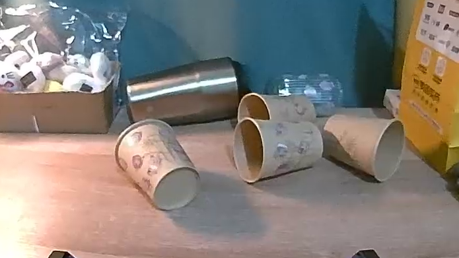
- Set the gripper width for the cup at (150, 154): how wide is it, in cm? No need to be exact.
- The width of the cup at (150, 154) is 6 cm.
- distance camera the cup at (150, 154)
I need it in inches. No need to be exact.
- The camera is separated from the cup at (150, 154) by 16 in.
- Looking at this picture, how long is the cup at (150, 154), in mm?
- The estimated length of the cup at (150, 154) is 102 mm.
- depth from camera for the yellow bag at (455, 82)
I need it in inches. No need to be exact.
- The depth of the yellow bag at (455, 82) is 15 in.
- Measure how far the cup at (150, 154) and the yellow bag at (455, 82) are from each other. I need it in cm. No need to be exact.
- The segment joining the cup at (150, 154) and the yellow bag at (455, 82) has a length of 34 cm.
